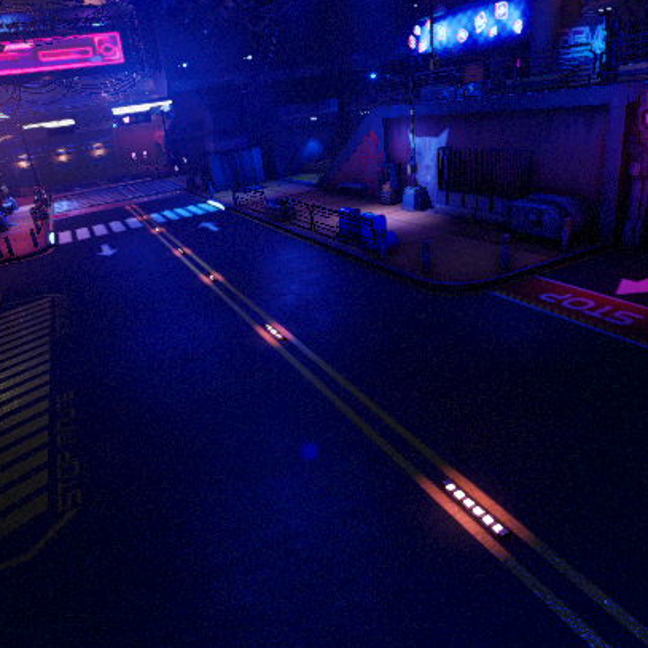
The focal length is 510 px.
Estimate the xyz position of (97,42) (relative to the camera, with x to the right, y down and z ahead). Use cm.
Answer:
(-2203, -2742, 4709)

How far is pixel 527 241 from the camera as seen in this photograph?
1794 cm

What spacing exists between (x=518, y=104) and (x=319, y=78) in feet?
87.9

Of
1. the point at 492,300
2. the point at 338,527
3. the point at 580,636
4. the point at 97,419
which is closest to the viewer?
the point at 580,636

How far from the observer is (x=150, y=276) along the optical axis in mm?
19998

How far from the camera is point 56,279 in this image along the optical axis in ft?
69.6

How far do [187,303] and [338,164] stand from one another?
17.5 m

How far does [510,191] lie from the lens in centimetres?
2013

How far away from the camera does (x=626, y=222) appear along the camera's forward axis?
1656 centimetres

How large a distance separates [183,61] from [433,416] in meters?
33.3

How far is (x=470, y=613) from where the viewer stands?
6062mm

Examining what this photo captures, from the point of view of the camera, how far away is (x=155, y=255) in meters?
23.0

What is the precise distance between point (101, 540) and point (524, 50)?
3668 centimetres

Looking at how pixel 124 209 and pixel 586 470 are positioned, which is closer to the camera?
pixel 586 470

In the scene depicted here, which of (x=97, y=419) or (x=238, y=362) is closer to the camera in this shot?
(x=97, y=419)

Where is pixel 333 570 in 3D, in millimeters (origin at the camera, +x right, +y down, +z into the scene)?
(96, 3177, 6724)

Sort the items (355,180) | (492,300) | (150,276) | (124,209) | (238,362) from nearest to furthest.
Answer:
(238,362), (492,300), (150,276), (355,180), (124,209)

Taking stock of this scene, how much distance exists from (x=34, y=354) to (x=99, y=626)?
10056 millimetres

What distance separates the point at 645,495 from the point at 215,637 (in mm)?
6008

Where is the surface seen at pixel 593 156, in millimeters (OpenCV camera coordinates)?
(8514, -5382, 16776)

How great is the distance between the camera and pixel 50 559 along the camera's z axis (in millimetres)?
7259

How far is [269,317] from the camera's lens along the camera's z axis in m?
14.7

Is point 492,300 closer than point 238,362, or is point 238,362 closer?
point 238,362
